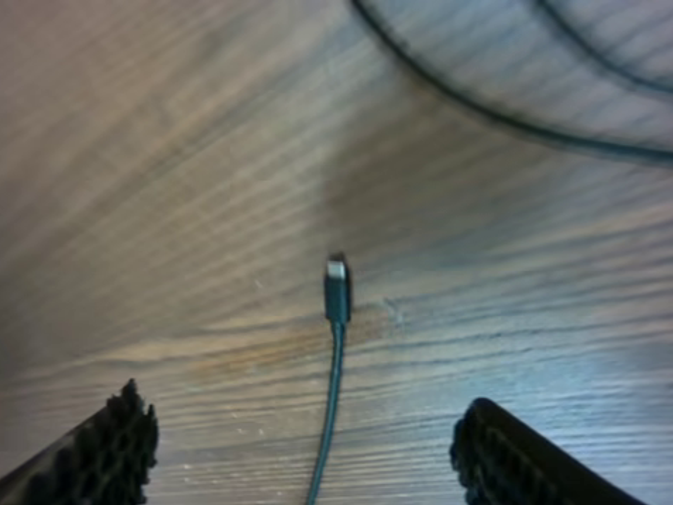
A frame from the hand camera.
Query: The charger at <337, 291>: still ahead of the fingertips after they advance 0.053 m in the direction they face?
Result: yes
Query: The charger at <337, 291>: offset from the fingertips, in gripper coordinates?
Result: right: 0.009 m, down: 0.028 m, forward: 0.104 m
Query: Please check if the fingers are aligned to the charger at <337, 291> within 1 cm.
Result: no
